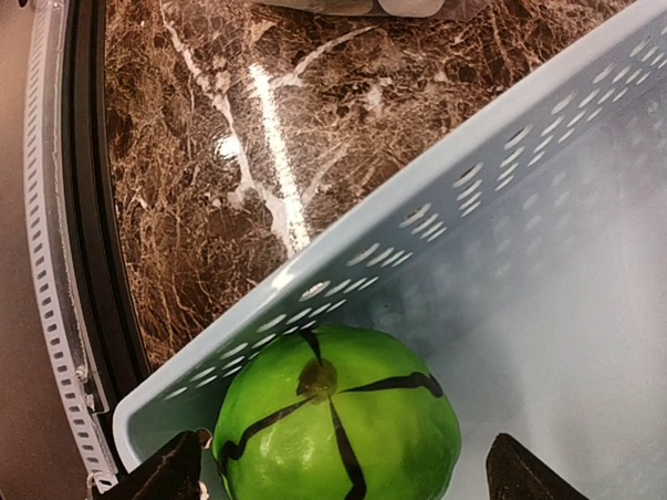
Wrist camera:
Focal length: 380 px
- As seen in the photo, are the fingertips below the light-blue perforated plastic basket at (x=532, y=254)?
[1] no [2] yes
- 2
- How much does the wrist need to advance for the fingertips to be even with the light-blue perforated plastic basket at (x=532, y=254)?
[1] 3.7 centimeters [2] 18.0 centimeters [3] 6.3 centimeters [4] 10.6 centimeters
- 3
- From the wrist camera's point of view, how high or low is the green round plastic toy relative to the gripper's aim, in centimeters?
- 1.5 centimeters up
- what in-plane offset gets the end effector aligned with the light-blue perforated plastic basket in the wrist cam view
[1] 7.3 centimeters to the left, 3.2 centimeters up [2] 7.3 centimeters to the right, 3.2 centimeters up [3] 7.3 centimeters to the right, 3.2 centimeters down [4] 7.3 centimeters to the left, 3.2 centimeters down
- 2
